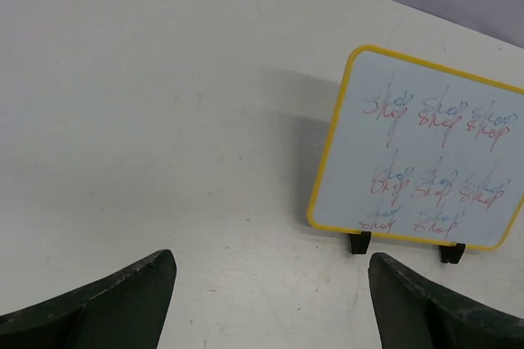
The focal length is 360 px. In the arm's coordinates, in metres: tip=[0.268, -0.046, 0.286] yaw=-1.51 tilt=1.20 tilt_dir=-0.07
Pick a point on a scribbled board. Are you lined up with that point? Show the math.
Scribbled board: at (437, 148)
Spot straight below the gripper: (203, 301)
Error right in the picture ≈ 0.253 m
Error up in the picture ≈ 0.179 m
Picture right, in the arm's axes = (cos(yaw), sin(yaw)) = (cos(-1.51), sin(-1.51)) = (0.061, -0.998)
Picture up, in the arm's axes = (-sin(yaw), cos(yaw)) = (0.998, 0.061)
Move = error right × picture right + error up × picture up = 0.253 × (0.061, -0.998) + 0.179 × (0.998, 0.061) = (0.194, -0.242) m
Goal = tip + move = (0.268, -0.046) + (0.194, -0.242) = (0.462, -0.288) m
Distance to move = √(0.194² + (-0.242)²) = 0.310 m
Lined up (within 0.02 m)? 0.310 ≥ 0.02, so no
